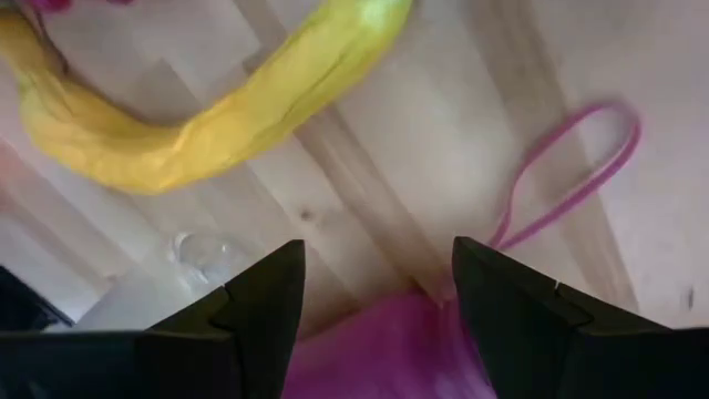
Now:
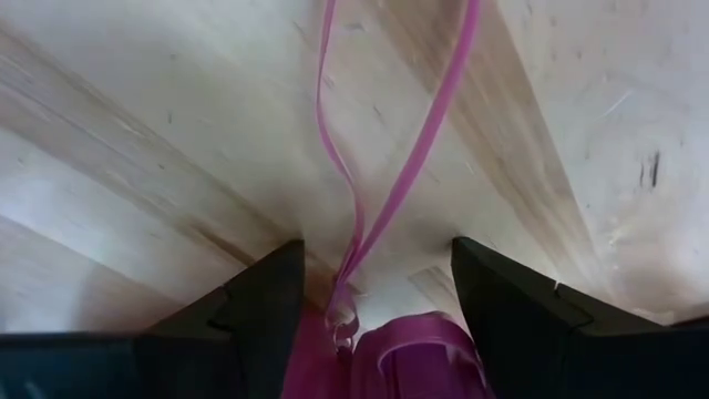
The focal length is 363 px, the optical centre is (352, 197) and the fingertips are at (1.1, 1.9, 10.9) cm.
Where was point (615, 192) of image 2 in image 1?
[664, 300]
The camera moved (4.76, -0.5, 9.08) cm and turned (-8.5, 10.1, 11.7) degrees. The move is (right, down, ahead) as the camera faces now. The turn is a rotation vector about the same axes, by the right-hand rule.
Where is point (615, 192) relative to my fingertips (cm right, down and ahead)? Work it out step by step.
In image 1: (664, 300)
Lens distortion: too large to triangulate
Depth by eye ≈ 9.4 cm
Right of the camera = (x − centre x) × depth ÷ focal length = (615 − 352) × 9.4 ÷ 363 = 6.8 cm
Down from the camera = (y − centre y) × depth ÷ focal length = (192 − 197) × 9.4 ÷ 363 = -0.1 cm
From the fingertips = (right, down, depth) − fingertips = (6.8, -0.1, 9.4) − (1.1, 1.9, 10.9) = (5.7, -2.0, -1.5) cm
Between the fingers? no
